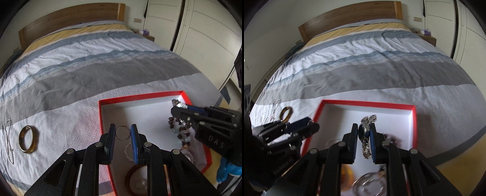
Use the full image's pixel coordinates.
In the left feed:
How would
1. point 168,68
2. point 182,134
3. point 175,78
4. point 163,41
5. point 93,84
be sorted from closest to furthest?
point 182,134, point 93,84, point 175,78, point 168,68, point 163,41

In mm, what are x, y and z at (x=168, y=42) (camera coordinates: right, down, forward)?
(708, -940, 1116)

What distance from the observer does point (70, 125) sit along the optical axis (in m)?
0.167

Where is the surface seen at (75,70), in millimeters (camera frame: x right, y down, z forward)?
(-168, -114, 283)

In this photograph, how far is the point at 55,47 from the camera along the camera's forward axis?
0.487 meters

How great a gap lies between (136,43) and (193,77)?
0.448 m

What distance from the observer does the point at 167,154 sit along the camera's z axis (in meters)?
0.066

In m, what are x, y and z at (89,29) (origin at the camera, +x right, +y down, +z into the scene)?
(-0.392, -0.862, 0.794)

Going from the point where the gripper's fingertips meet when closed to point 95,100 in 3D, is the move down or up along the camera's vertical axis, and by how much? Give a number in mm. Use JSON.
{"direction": "up", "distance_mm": 40}

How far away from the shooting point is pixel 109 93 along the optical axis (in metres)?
0.224

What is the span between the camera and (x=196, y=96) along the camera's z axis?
255mm

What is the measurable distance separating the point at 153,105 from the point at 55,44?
915mm

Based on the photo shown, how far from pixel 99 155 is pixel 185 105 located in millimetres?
144

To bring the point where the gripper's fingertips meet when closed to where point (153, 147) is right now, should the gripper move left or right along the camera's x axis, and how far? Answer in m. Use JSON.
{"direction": "right", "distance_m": 0.027}

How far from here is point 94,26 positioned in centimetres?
83.2

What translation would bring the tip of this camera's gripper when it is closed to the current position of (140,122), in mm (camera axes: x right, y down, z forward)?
(36, 6, 56)

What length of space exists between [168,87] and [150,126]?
0.154 metres

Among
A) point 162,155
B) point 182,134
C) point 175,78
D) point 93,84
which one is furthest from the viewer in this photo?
point 175,78

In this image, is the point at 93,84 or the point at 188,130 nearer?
the point at 188,130

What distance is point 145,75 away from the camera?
28.6cm

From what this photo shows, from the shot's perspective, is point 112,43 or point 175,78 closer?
point 175,78

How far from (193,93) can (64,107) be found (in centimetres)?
39.9

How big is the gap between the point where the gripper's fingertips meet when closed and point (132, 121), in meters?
0.058

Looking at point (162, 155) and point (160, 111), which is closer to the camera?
point (162, 155)

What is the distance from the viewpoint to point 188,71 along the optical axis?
0.365 meters

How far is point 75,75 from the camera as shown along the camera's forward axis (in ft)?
0.874

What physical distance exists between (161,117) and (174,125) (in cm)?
3.7
